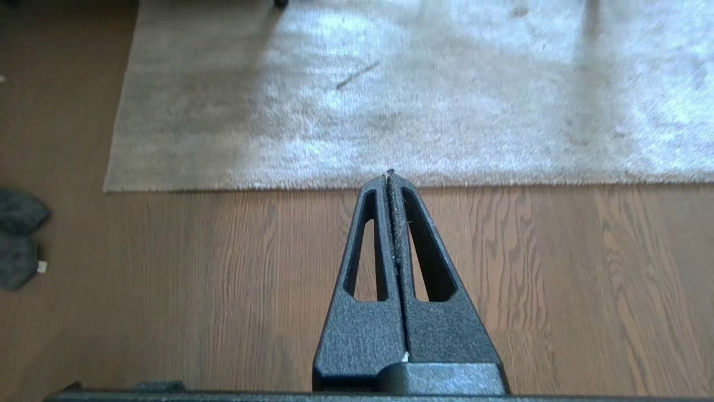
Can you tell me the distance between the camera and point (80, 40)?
0.818 m

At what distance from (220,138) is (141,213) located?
0.213 meters

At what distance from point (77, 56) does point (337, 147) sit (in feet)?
2.094

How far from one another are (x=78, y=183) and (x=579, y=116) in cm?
103.5

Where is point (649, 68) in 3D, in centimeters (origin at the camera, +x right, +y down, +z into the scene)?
(62.5, -29.1, 76.6)

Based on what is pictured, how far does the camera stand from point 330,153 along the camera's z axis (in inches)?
28.50

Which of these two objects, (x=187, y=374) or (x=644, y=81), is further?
(x=644, y=81)

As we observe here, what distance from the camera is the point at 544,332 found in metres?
0.622

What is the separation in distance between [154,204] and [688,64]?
1.155 m

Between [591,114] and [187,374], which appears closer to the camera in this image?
[187,374]

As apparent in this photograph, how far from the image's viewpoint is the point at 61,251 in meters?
0.690

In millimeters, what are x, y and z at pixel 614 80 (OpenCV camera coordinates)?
(546, -263, 759)

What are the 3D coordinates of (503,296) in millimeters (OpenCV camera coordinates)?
(260, 165, 640)

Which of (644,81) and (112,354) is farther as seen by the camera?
(644,81)

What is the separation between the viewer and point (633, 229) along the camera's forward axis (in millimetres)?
679

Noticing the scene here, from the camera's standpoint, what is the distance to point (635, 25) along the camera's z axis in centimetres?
79.7

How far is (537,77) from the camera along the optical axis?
764 mm

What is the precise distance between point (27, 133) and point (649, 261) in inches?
50.14

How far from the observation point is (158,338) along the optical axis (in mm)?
644

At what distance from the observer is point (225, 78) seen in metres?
0.777

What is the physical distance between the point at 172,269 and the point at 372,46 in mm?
617
